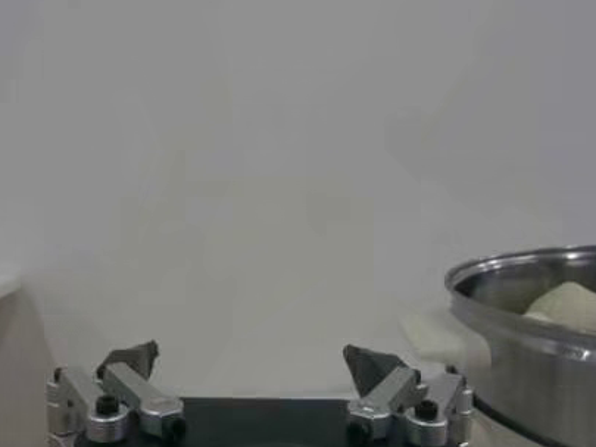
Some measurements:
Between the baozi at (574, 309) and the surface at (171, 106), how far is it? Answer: Approx. 50.4 cm
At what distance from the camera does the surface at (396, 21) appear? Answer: Approx. 65.5 cm
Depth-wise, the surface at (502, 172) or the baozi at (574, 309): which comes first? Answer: The baozi at (574, 309)
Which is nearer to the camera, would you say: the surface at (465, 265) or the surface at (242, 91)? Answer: The surface at (465, 265)
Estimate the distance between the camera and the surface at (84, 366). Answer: Approx. 66.8 cm
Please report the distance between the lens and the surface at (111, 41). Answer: Approx. 62.1 cm
